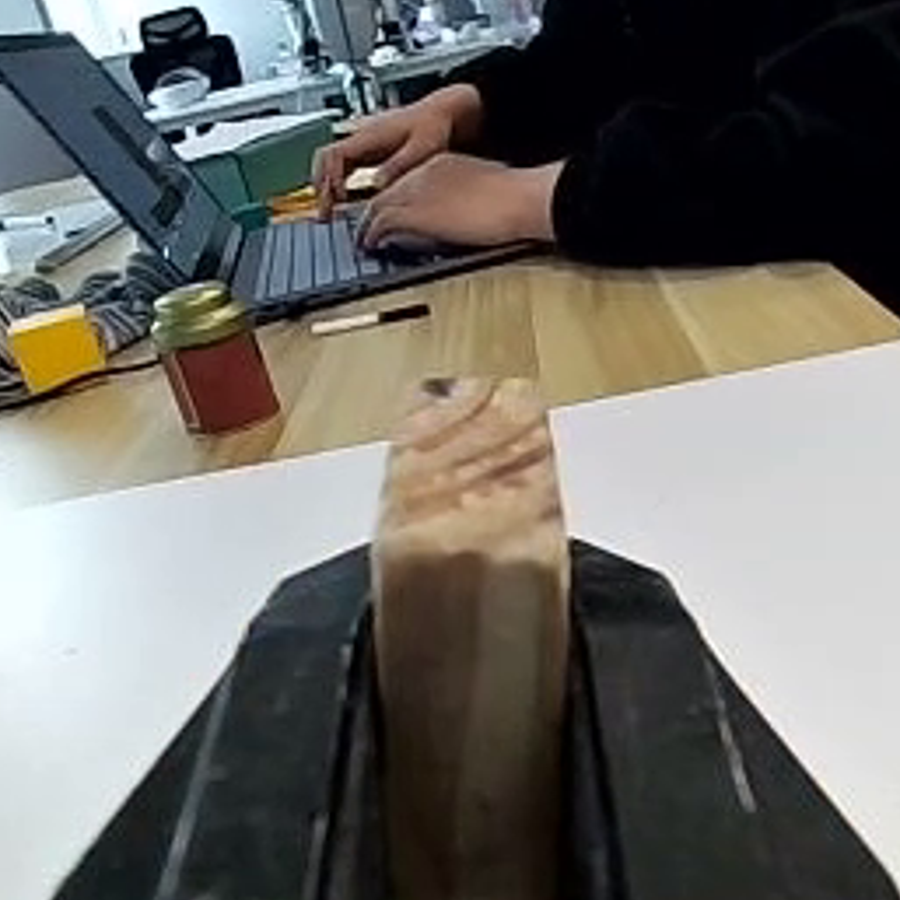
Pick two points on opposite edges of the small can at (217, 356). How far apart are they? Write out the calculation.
Actual size ~ 4.9 cm
Edges: (167, 373), (257, 343)
Apparent size = sqrt((257 - 167)**2 + (373 - 343)**2) = 95 px
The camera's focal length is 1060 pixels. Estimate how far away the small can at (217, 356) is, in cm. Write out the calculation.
Depth = focal length * actual size / apparent size = 1060 * 4.9 / 95 = 54.7 cm
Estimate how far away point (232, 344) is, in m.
0.556
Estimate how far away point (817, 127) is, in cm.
62.7
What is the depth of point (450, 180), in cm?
80.8
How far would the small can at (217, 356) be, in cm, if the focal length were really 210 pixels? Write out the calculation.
Depth = focal length * actual size / apparent size = 210 * 4.9 / 95 = 10.8 cm
